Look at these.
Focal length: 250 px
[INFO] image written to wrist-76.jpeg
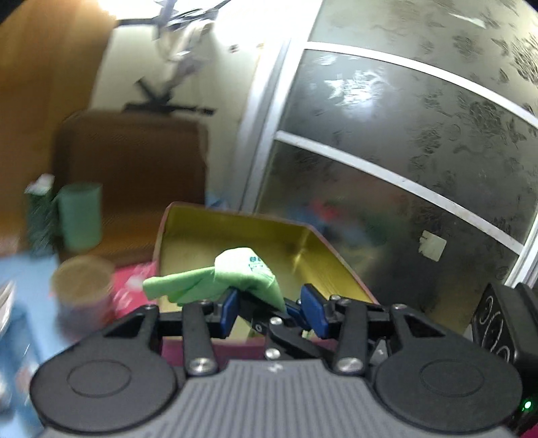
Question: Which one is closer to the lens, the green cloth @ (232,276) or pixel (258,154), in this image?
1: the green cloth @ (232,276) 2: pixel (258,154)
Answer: 1

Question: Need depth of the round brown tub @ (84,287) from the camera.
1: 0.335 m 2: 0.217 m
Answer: 2

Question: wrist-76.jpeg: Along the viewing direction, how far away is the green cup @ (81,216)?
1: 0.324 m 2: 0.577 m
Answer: 1

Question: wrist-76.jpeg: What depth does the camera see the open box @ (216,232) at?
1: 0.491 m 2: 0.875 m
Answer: 1

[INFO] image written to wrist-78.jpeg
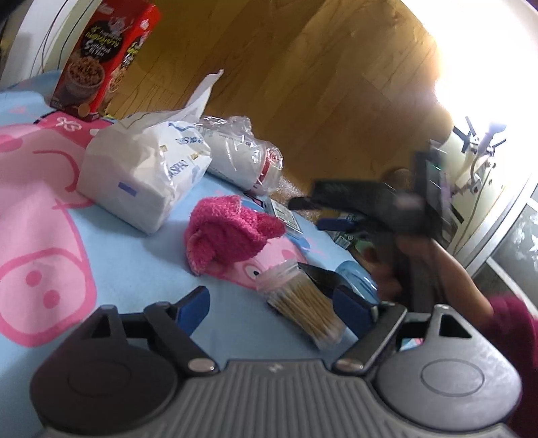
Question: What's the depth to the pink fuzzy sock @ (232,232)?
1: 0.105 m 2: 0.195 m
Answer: 2

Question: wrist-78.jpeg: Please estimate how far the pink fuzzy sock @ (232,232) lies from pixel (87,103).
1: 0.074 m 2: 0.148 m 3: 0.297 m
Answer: 3

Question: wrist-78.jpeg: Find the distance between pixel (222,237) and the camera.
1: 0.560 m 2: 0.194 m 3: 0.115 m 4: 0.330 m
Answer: 2

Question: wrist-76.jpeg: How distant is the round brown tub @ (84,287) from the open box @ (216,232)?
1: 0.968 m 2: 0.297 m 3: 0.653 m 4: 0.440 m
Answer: 2

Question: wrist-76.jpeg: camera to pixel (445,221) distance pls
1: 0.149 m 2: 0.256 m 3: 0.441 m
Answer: 3

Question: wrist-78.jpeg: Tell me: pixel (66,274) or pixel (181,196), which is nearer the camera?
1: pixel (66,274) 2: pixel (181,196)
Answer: 1

